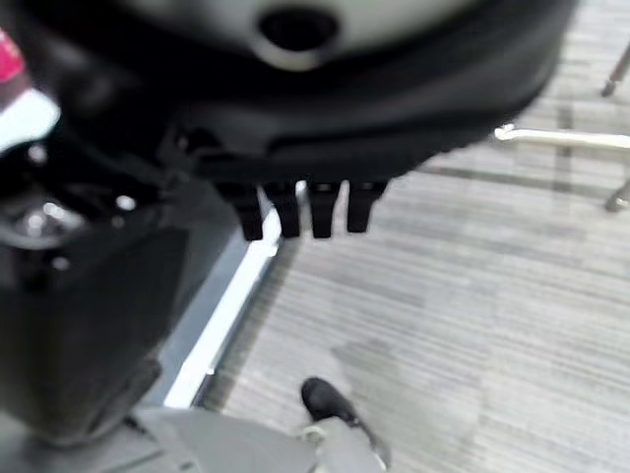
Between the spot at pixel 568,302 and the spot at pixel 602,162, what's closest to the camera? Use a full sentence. When the spot at pixel 568,302 and the spot at pixel 602,162 are compared by distance to the camera, the closer is the spot at pixel 568,302.
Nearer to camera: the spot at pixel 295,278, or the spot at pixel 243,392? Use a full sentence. Of the spot at pixel 295,278 and the spot at pixel 243,392, the lower depth value goes to the spot at pixel 243,392.
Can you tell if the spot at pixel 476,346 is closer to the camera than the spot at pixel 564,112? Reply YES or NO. YES.
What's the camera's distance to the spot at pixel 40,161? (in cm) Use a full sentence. The spot at pixel 40,161 is at a depth of 5.2 cm.
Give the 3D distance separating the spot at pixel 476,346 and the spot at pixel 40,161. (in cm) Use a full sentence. The direct distance between the spot at pixel 476,346 and the spot at pixel 40,161 works out to 64.0 cm.
